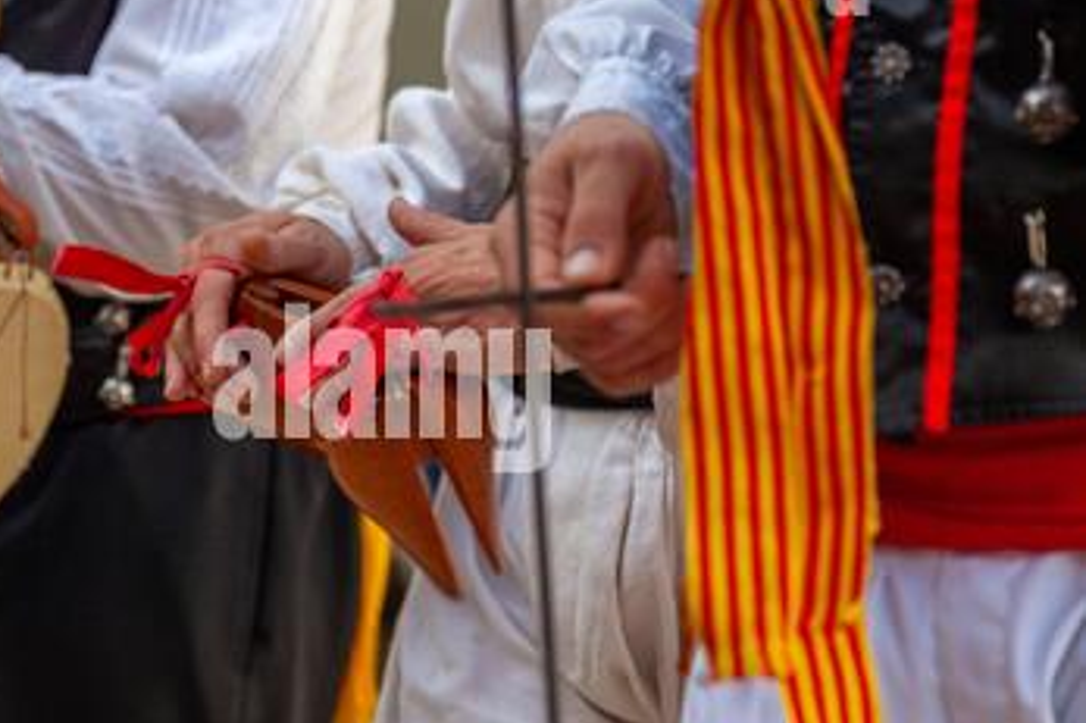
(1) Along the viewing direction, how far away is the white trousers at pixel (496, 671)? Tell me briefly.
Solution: 2.68 meters from the camera.
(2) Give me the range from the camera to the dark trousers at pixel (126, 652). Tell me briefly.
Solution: Estimated at 3.29 meters.
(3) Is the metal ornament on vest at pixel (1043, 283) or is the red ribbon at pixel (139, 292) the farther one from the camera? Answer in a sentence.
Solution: The red ribbon is the farther one.
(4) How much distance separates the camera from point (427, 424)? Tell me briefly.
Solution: Estimated at 2.52 meters.
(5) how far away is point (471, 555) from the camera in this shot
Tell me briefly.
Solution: About 2.70 meters from the camera.
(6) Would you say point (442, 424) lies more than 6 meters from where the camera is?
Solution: no
